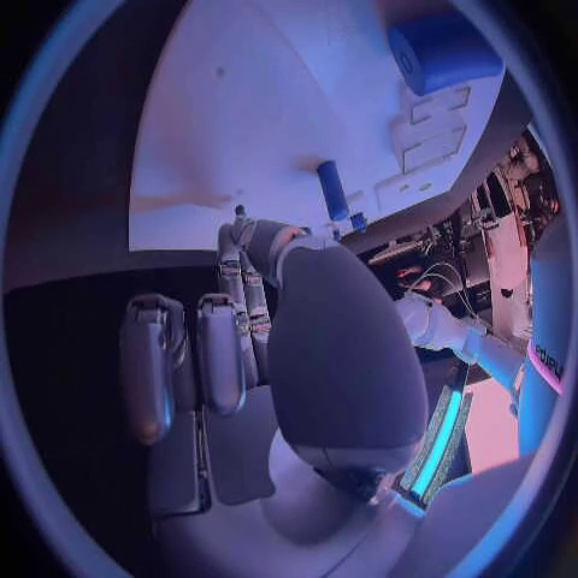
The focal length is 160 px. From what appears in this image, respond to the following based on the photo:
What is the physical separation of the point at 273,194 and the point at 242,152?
6.3cm

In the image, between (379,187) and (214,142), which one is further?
(379,187)

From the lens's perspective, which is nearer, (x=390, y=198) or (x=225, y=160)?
(x=225, y=160)

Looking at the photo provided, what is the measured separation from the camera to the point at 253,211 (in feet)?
0.572

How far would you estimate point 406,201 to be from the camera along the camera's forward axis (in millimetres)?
232

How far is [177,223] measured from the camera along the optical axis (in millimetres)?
141

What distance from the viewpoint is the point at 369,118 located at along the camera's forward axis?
0.085 meters

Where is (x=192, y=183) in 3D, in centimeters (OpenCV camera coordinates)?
(-7.2, -6.5, 10.4)

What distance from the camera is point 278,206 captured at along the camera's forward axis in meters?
0.180

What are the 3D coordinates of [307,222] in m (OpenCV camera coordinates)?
(0.035, -0.083, 0.246)

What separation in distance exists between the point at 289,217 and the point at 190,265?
20.8cm

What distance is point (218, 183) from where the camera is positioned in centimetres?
11.6

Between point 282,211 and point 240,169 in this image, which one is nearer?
point 240,169

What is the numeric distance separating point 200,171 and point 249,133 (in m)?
0.043

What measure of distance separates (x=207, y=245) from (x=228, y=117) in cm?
17.2

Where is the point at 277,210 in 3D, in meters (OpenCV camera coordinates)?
(-0.010, -0.075, 0.187)

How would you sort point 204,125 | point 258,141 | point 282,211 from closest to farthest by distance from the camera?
1. point 204,125
2. point 258,141
3. point 282,211

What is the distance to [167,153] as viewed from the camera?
0.071m

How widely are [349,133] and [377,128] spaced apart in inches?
0.98

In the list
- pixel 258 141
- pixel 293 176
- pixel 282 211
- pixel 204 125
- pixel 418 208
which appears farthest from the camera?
pixel 418 208

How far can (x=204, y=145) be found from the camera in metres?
0.079

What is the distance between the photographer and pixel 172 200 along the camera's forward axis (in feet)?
0.359

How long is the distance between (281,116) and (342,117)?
0.144ft
